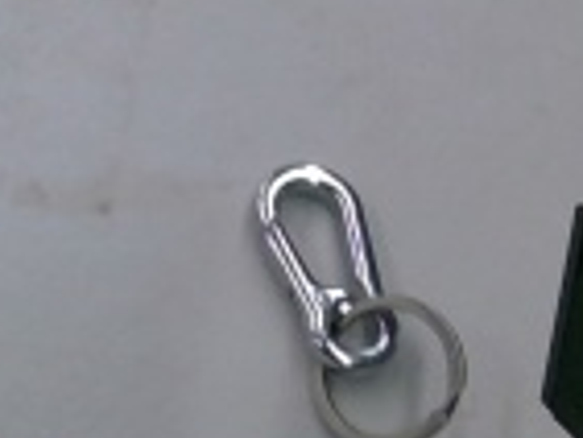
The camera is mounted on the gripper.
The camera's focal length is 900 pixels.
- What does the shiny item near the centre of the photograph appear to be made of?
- It appears to be made of polished metal.
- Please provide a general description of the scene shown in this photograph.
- A shiny silver carabiner clip with a ring attached lies on a plain grey surface that has a few faint marks. Part of a dark object is visible at the right edge. The image is somewhat blurry.
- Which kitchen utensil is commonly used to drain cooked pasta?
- A colander
- Work out how far the clip near (349, 303) is from the camera's viewpoint.
- 19.5 cm
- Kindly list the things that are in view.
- Carabiner clip, ring, dark object, grey surface
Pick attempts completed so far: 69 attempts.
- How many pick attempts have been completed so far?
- A total of 69 pick attempts have been completed so far.
